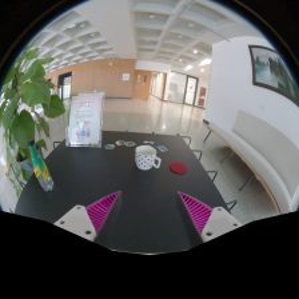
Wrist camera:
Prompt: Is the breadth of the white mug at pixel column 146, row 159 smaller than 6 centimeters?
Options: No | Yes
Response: No

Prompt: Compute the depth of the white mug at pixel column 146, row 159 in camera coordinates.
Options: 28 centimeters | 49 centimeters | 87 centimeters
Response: 49 centimeters

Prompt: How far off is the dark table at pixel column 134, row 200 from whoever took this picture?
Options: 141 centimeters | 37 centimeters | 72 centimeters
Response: 37 centimeters

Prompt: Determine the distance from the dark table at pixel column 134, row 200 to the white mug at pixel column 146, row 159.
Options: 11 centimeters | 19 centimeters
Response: 19 centimeters

